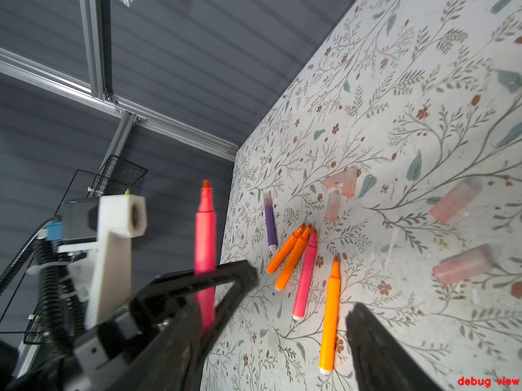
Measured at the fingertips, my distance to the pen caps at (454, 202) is 189mm.
